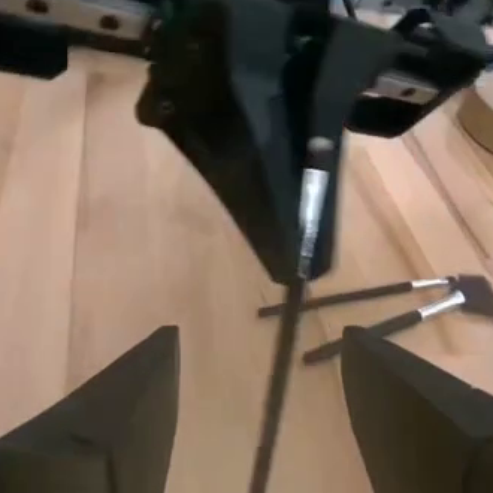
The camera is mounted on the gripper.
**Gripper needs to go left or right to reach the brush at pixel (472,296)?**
Right

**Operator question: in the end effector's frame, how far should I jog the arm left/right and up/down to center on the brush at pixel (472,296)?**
0.151 metres to the right; 0.072 metres down

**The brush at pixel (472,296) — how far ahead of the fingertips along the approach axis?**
0.186 metres

